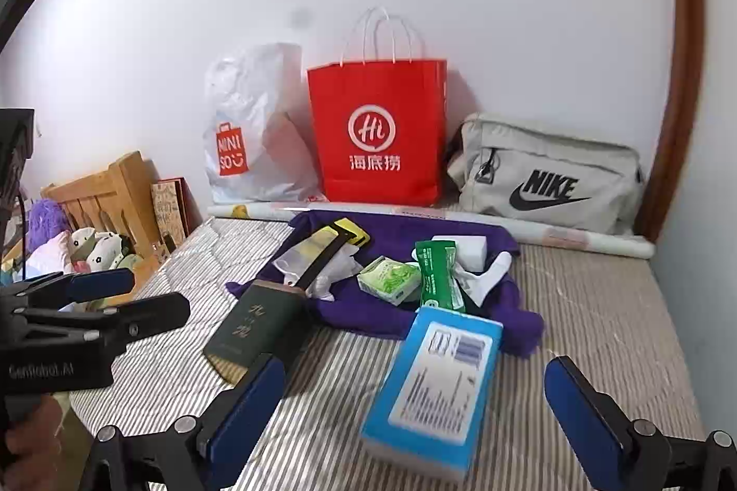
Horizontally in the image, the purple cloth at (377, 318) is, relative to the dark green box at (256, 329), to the right.
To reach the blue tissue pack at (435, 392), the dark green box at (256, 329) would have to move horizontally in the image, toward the right.
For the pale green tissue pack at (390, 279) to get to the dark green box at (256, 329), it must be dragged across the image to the left.
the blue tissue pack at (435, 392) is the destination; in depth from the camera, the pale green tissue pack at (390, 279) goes closer
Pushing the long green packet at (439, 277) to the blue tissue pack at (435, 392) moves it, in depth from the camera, closer
